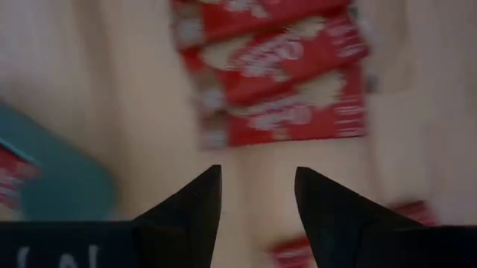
Q1. How wide is the red popcorn packet located at <244, 70>, so I know how far to open the claw?
A1. 54 mm

Q2. Please tell me how long the red popcorn packet located at <244, 70> is.
A2. 147 mm

Q3. Between the red popcorn packet located at <244, 70> and the popcorn bag located at <318, 112>, what's the distance?
A3. 76 mm

Q4. Along the viewing direction, how far away is the popcorn bag located at <318, 112>?
A4. 217 mm

